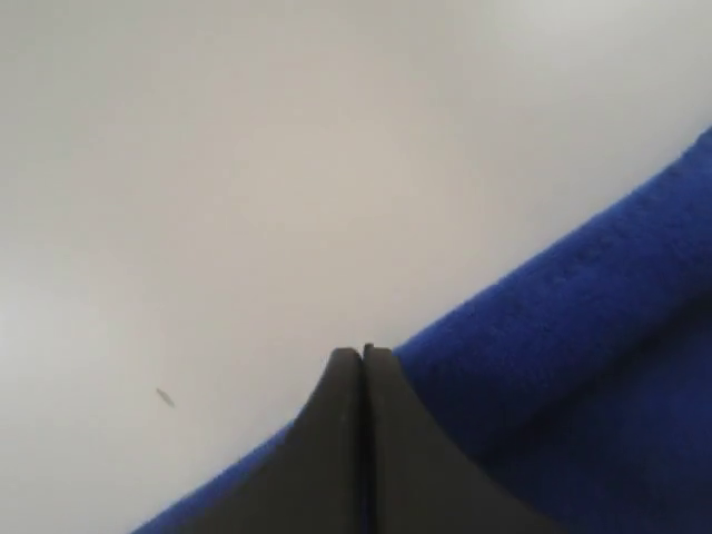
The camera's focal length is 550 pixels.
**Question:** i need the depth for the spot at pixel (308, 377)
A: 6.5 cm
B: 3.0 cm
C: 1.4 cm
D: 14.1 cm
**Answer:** D

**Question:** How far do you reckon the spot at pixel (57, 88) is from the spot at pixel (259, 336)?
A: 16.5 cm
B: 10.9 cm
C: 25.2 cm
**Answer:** B

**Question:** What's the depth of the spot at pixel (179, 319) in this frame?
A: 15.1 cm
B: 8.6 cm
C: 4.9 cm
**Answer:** A

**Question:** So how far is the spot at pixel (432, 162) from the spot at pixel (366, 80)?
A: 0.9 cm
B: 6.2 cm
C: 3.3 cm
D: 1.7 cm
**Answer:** C

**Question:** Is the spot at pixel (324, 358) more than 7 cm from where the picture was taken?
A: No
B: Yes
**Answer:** B

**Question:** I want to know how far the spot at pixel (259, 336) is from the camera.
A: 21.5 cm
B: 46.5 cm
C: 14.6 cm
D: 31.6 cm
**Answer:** C

